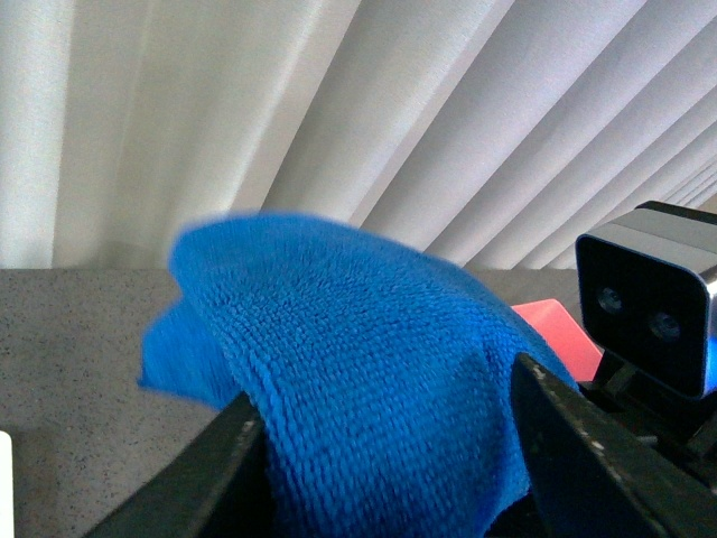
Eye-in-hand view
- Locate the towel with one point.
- (369, 346)
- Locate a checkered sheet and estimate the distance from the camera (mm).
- no checkered sheet in this image
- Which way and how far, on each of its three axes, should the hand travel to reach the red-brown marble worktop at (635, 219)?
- no red-brown marble worktop visible
